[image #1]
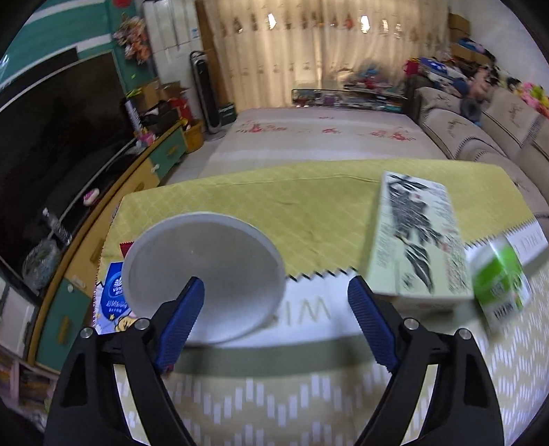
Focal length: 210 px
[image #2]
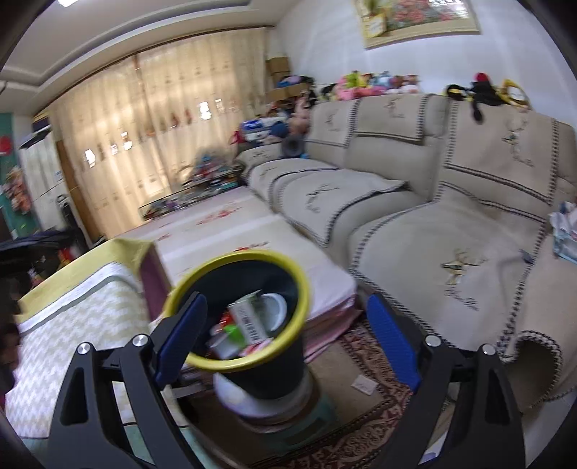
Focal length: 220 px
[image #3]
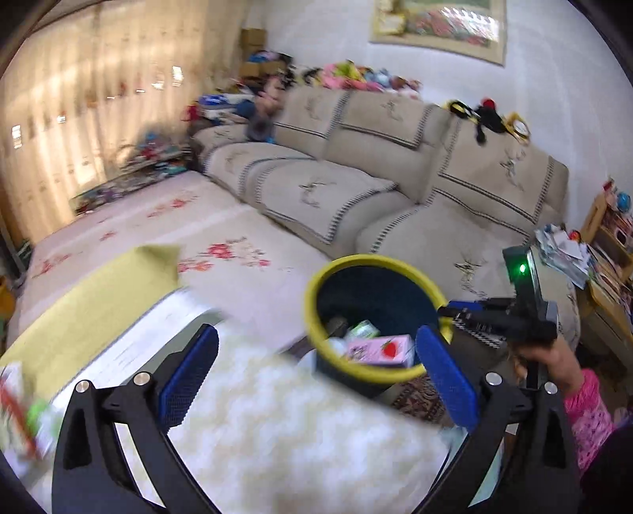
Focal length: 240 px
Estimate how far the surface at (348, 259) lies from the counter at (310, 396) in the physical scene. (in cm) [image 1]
10.8 cm
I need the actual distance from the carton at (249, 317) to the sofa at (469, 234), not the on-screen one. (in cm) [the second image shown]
75.2 cm
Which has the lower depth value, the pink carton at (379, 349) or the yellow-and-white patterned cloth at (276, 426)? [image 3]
the yellow-and-white patterned cloth
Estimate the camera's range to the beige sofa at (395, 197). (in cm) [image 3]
114.9 cm
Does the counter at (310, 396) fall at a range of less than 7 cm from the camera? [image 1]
no
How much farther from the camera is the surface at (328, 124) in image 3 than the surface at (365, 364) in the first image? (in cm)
141.2 cm
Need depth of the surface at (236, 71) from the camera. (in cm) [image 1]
200.4 cm
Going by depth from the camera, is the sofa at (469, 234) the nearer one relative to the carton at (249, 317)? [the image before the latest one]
no
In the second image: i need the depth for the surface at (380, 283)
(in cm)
66.5 cm
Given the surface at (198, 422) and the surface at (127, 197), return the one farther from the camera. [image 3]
the surface at (127, 197)
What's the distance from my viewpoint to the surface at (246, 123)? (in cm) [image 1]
179.8 cm
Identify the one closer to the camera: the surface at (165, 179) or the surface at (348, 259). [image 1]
the surface at (348, 259)
